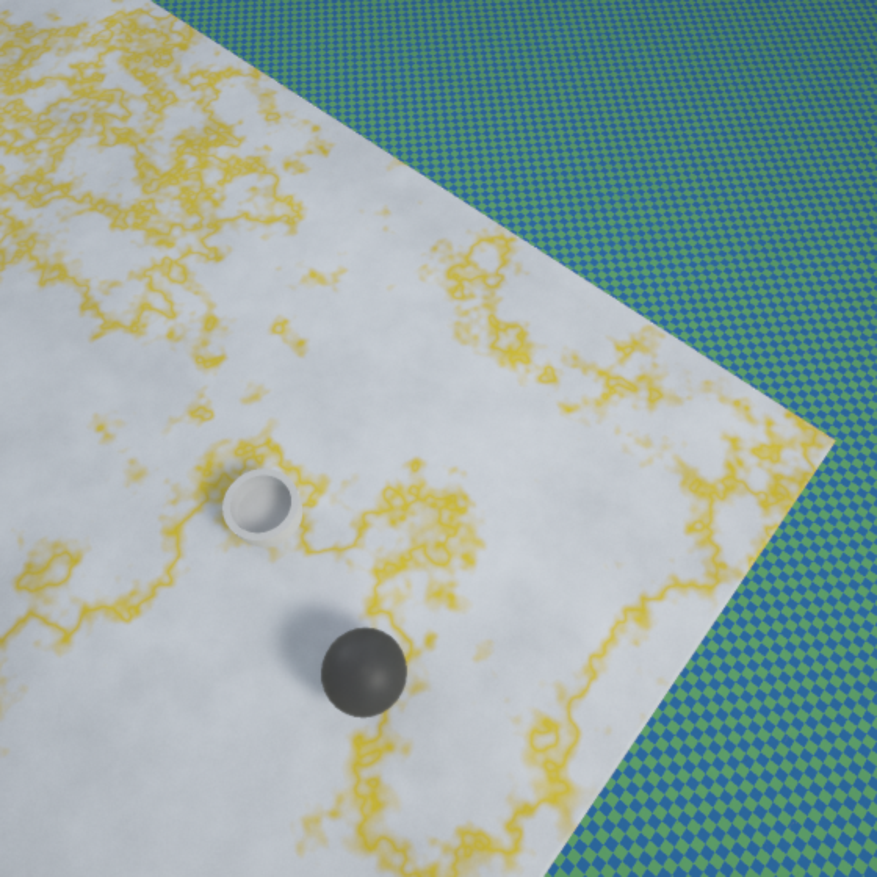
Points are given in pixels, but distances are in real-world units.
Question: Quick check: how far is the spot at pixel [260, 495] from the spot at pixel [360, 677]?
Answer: 120 mm

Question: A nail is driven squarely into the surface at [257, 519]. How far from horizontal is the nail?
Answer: 90 deg

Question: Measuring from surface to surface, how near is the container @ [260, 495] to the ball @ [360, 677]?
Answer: 62 mm

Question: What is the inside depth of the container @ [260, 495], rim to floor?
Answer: 13 mm

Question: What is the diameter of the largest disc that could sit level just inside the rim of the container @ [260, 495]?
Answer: 32 mm

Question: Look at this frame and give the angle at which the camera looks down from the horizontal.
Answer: 65 deg

